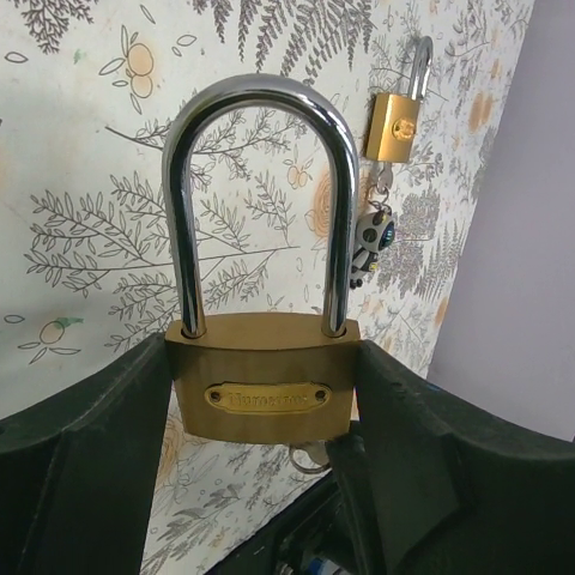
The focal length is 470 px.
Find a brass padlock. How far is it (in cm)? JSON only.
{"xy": [261, 377], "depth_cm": 13.5}
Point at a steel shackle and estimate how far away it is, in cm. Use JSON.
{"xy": [285, 95], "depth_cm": 11.1}
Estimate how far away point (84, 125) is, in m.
0.14
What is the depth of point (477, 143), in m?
0.50
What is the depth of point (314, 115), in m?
0.11
